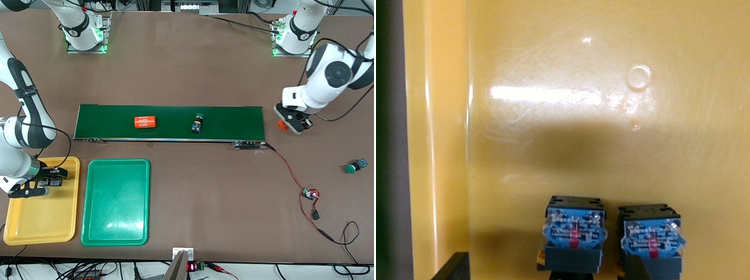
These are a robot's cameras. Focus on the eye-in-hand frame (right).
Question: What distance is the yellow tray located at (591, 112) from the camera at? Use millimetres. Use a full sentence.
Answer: Relative to the camera, the yellow tray located at (591, 112) sits at a depth of 186 mm.

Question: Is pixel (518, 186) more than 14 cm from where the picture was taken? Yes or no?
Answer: Yes

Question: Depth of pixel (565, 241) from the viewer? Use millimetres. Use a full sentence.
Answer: From the viewpoint of this photo, pixel (565, 241) is 167 mm away.

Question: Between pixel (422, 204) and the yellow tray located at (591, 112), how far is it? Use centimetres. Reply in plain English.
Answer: Straight-line distance, the yellow tray located at (591, 112) to pixel (422, 204): 11.4 cm.

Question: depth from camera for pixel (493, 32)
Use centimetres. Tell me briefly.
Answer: Pixel (493, 32) appears at a camera distance of 18.5 cm.

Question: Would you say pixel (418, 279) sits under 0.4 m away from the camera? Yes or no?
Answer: Yes

